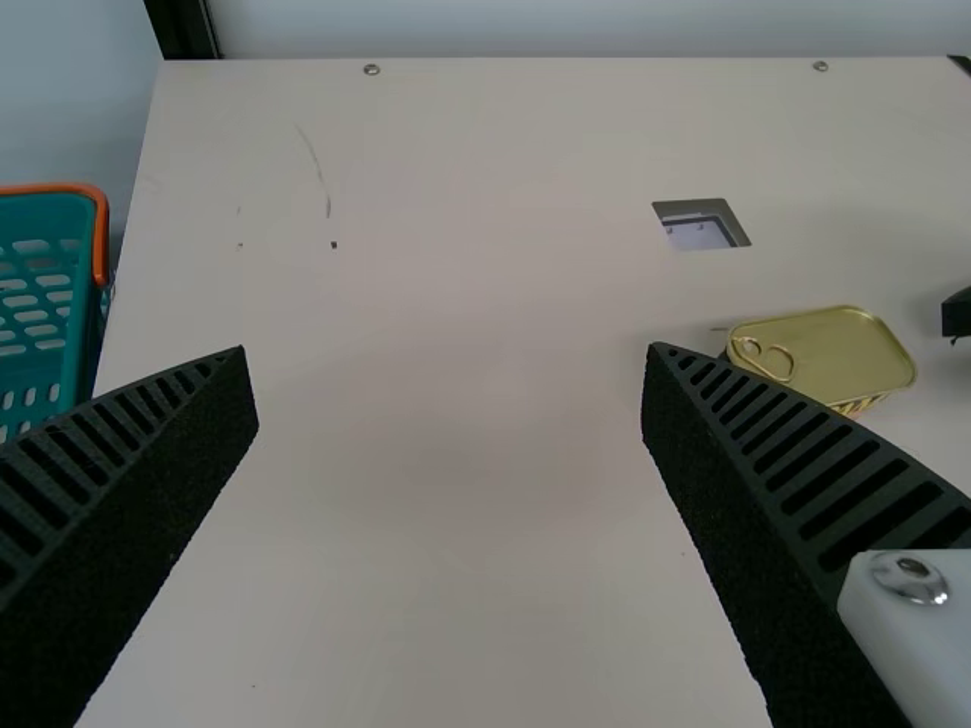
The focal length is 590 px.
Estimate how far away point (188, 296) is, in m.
0.349
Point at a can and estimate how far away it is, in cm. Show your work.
Location: (829, 355)
Endpoints: (761, 320), (907, 387)
Size in pixels = sqrt((907 - 761)^2 + (387 - 320)^2) = 161 px
Actual size ≈ 7.9 cm
Distance = focal length * actual size / size in pixels = 590 * 7.9 / 161 = 29.0 cm
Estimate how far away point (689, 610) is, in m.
0.278
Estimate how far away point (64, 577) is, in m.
0.071
